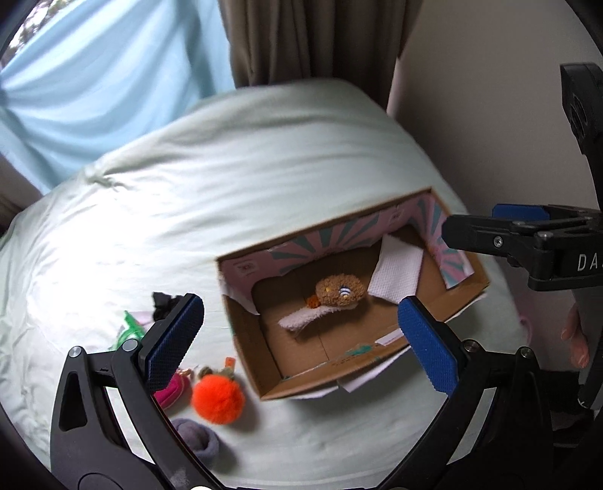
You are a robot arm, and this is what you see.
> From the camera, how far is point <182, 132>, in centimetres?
Somewhere near 46.9 centimetres.
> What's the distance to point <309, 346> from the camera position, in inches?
Around 11.2 inches.
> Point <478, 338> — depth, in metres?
Somewhere near 0.265 metres.
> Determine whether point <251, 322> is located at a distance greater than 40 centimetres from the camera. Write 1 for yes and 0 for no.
0
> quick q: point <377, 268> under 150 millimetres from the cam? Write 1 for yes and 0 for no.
0
